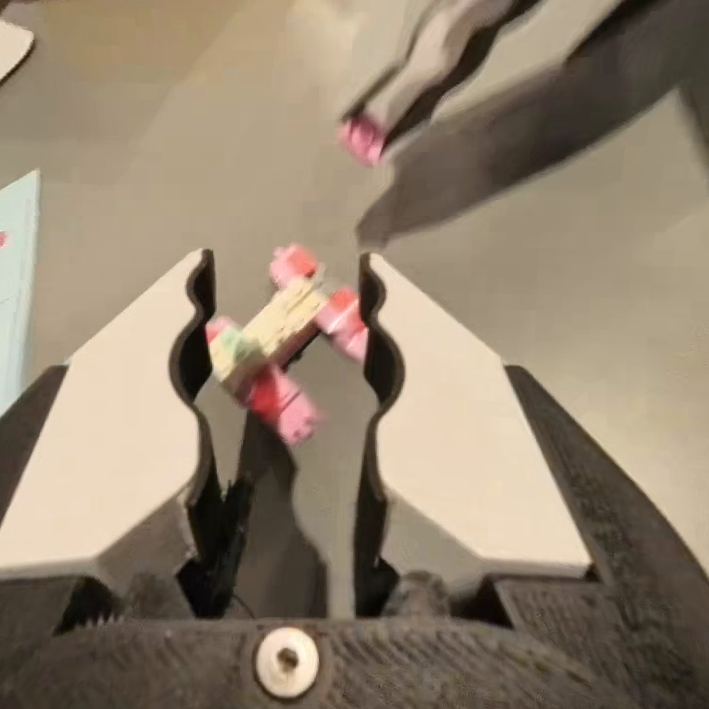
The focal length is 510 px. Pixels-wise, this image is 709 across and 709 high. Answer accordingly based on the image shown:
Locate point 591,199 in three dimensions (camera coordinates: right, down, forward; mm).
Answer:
(87, -60, 202)

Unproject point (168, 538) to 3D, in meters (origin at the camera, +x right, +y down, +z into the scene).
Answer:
(-0.025, 0.024, 0.068)

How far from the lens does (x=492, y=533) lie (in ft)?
0.233

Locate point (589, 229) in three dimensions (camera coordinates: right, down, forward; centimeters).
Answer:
(8.4, -4.8, 19.7)

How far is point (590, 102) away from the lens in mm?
218

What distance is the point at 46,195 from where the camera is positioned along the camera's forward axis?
0.288 metres

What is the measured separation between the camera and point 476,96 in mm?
167

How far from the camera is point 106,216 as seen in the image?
0.872 feet

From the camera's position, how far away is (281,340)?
0.622ft

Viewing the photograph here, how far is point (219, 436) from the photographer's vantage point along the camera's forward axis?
200 millimetres

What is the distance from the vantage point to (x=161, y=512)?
0.067 metres

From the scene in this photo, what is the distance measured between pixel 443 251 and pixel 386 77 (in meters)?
0.073

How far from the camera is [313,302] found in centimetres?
19.5
